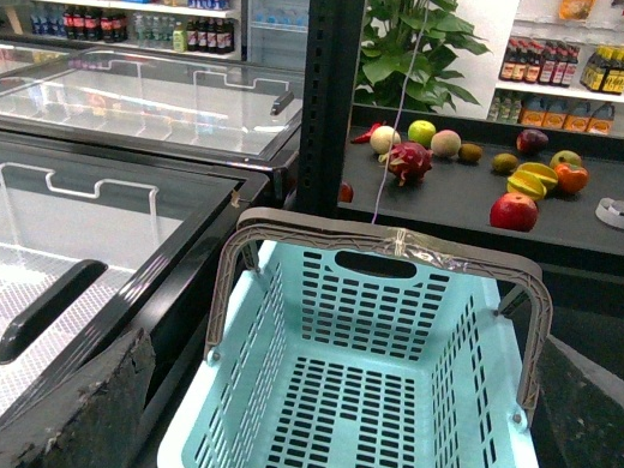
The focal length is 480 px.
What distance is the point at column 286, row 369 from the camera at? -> The camera is 69.6 centimetres from the point at column 286, row 369.
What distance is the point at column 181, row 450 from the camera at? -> The camera is 36.2 centimetres from the point at column 181, row 450.
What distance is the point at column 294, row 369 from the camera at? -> The camera is 69.8 centimetres from the point at column 294, row 369.
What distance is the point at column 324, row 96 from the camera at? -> The camera is 81.5 centimetres from the point at column 324, row 96.
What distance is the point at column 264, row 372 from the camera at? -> The camera is 60.7 centimetres from the point at column 264, row 372.
